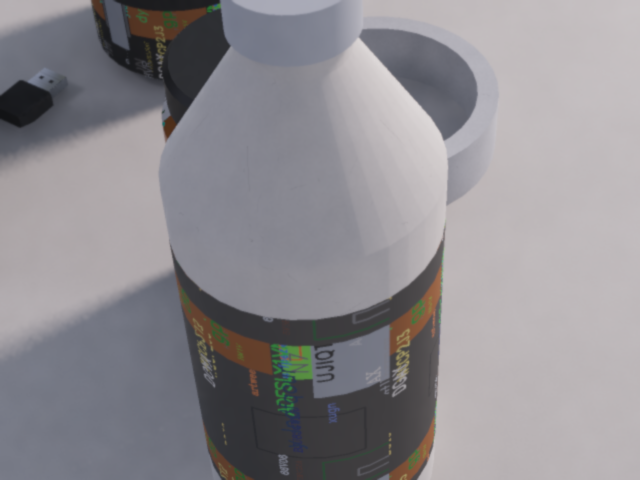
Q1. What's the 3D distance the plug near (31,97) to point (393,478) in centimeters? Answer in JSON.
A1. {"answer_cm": 23.8}

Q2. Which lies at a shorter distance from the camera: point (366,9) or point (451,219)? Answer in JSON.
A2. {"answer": "point (451,219)"}

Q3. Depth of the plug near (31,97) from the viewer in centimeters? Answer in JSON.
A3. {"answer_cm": 49.7}

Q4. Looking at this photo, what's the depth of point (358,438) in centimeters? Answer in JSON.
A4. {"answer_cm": 32.3}

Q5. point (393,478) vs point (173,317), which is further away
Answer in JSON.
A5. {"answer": "point (173,317)"}

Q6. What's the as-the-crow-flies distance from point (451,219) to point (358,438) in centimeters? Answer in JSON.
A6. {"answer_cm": 14.7}

